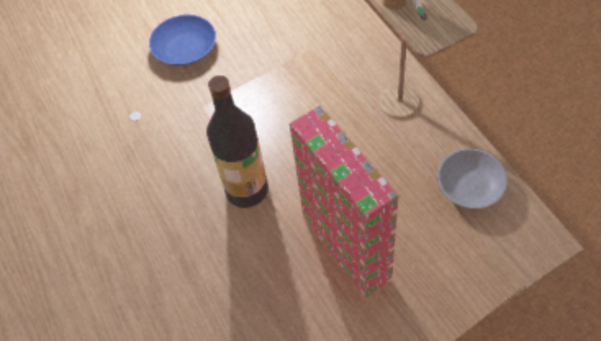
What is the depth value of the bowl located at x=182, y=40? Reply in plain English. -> The bowl located at x=182, y=40 is at a depth of 1.46m.
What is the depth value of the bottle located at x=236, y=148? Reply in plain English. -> The bottle located at x=236, y=148 is at a depth of 1.09m.
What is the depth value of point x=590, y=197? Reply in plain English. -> Point x=590, y=197 is at a depth of 2.00m.
